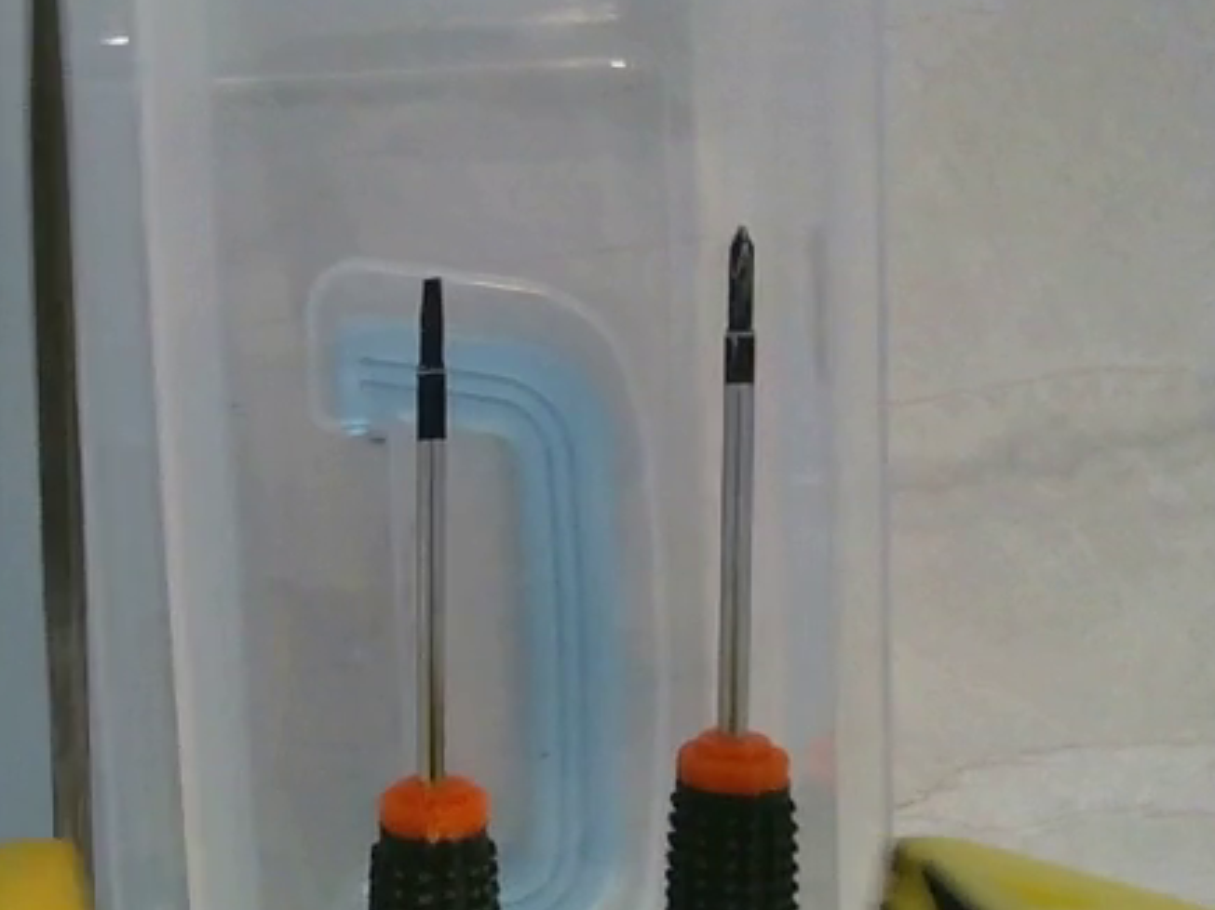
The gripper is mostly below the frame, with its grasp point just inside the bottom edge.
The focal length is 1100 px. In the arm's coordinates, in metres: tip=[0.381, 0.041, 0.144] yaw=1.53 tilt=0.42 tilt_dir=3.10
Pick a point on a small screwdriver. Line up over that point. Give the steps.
Small screwdriver: at (733, 830)
Where the gripper would land: (479, 836)
Offset right in the image ≈ 0.025 m
Offset up in the image ≈ 0.000 m
Image right, in the arm's axes = (cos(yaw), sin(yaw)) = (cos(1.53), sin(1.53)) = (0.041, 0.999)
Image up, in the arm's axes = (-sin(yaw), cos(yaw)) = (-0.999, 0.041)
Move = offset right × image right + offset up × image up = 0.025 × (0.041, 0.999) + 0.000 × (-0.999, 0.041) = (0.001, 0.025) m
Goal = tip + move = (0.381, 0.041) + (0.001, 0.025) = (0.382, 0.066) m
Distance to move = √(0.001² + 0.025²) = 0.025 m
Lined up before the move (within 0.02 m)? 0.025 ≥ 0.02, so no
